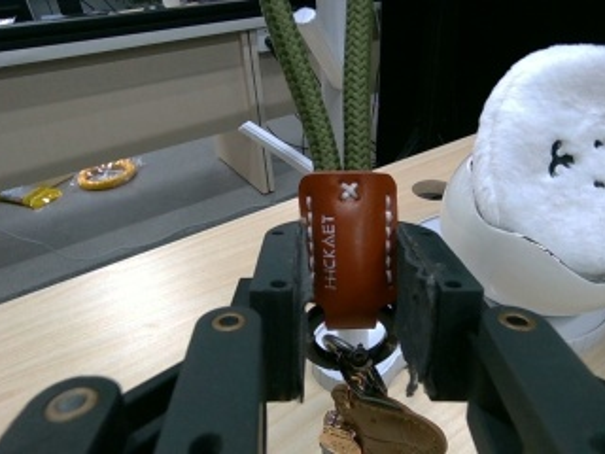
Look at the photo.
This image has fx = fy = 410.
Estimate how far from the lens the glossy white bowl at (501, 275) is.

25.1 cm.

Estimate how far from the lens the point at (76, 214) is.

179.9 cm.

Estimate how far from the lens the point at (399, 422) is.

8.3 cm.

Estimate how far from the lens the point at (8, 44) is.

105.1 cm.

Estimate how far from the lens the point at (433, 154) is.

55.2 cm.

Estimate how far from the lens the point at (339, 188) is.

9.3 cm.

